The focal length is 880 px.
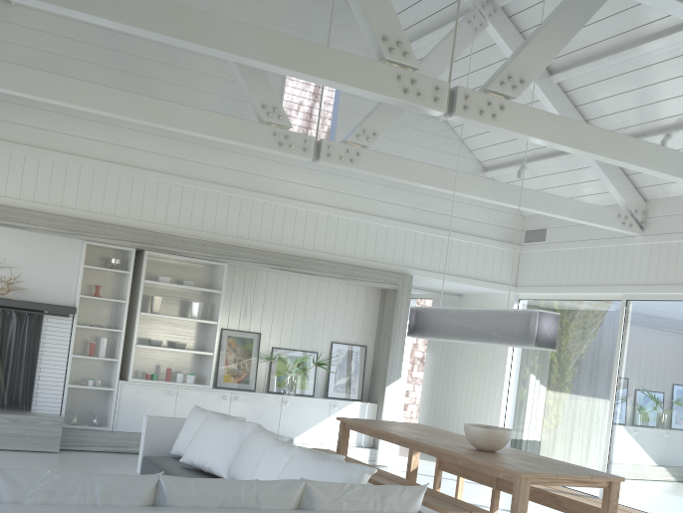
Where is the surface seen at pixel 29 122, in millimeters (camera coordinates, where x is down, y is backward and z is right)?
(-1357, -9310, -3177)

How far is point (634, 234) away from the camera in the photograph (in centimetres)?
979

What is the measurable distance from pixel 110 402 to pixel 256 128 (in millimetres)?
3745

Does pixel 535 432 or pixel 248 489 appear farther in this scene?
pixel 535 432

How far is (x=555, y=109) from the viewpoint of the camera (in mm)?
9279

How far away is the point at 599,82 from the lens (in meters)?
8.88

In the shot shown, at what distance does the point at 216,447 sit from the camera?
715 centimetres

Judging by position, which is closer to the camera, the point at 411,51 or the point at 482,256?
the point at 411,51

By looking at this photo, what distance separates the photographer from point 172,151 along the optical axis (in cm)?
991

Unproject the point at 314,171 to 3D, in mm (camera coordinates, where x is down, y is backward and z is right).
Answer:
(-998, -10596, -319)

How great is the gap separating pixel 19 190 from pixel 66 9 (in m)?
4.63

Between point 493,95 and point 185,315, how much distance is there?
5379mm

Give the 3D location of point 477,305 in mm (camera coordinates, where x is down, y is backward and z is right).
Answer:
(703, -12555, 1960)

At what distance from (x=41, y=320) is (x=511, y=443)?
6053mm

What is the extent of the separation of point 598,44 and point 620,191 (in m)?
1.83

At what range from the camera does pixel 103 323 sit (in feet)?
32.5

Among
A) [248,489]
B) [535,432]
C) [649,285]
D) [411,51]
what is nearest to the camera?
[248,489]

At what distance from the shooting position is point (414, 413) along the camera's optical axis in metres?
15.0

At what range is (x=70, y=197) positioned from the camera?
944 centimetres

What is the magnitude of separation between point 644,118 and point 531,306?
3.43m

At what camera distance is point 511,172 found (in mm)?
11120

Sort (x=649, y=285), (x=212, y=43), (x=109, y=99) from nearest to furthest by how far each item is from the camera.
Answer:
(x=212, y=43)
(x=109, y=99)
(x=649, y=285)

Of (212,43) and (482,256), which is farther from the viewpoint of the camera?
(482,256)
